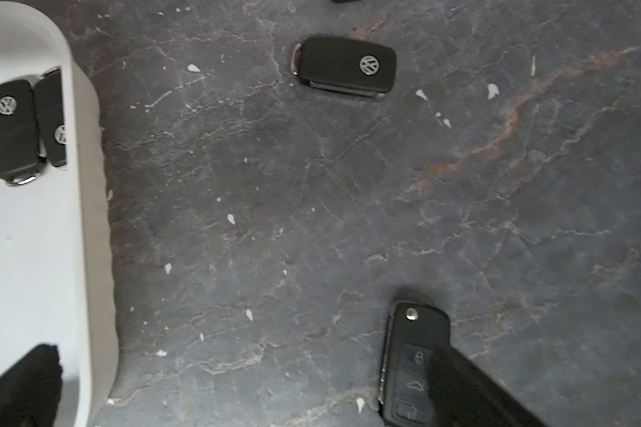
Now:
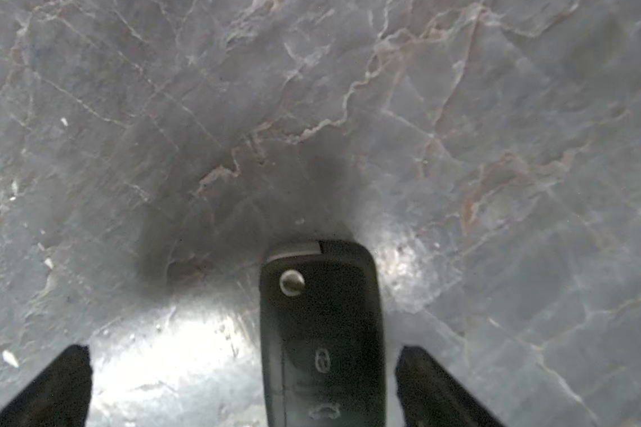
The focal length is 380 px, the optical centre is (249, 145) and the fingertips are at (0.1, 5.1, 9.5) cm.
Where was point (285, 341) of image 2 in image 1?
[402, 342]
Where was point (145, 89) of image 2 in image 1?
[353, 208]
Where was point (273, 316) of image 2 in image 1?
[398, 328]
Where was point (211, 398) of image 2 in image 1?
[346, 374]
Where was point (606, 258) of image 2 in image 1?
[564, 367]
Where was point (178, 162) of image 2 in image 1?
[360, 245]
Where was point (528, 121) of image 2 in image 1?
[528, 282]
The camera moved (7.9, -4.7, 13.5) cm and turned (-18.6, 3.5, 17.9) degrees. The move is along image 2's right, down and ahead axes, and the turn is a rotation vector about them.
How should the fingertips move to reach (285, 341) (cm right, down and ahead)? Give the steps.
In image 1: (402, 342)
Lens distortion: small
Corrected for the turn = (402, 342) rotated by (18.6, -3.5, -17.9) degrees = (394, 158)
Shift in y = 158 - 341 = -183 px
Pixels from centre = 158 - 145 = 13 px
Depth = (focal length * move down - pixels from centre * move ahead) / shift = (380 * (-4.7) - 13 * 13.5) / (-183) = (-1786 - 175.5) / (-183) = -1961.5 / (-183) = 10.7 cm
Right of the camera ≈ 1.0 cm
Down from the camera ≈ 5.2 cm
Offset = (right, down, depth) - fingertips = (1.0, 5.2, 10.7) - (0.1, 5.1, 9.5) = (0.9, 0.1, 1.2) cm
Is that point where the fingertips would close? maybe
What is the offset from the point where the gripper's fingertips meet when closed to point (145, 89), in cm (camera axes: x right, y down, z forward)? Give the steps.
In image 1: (353, 208)
Lens distortion: small
Corrected for the turn = (353, 208) rotated by (18.6, -3.5, -17.9) degrees = (325, 54)
Shift in x = 325 - 145 = 180 px
Pixels from centre = 325 - 249 = 76 px
Depth = (focal length * move right - pixels from centre * move ahead) / shift = (380 * 7.9 - 76 * 13.5) / 180 = (3002 - 1026) / 180 = 1976 / 180 = 11.0 cm
Right of the camera = (x - centre x) * depth / focal length = (145 - 249) * 11.0 / 380 = -3.0 cm
Down from the camera = (y - centre y) * depth / focal length = (89 - 145) * 11.0 / 380 = -1.6 cm
Offset = (right, down, depth) - fingertips = (-3.0, -1.6, 11.0) - (0.1, 5.1, 9.5) = (-3.1, -6.7, 1.5) cm
Is that point where the fingertips would close? no
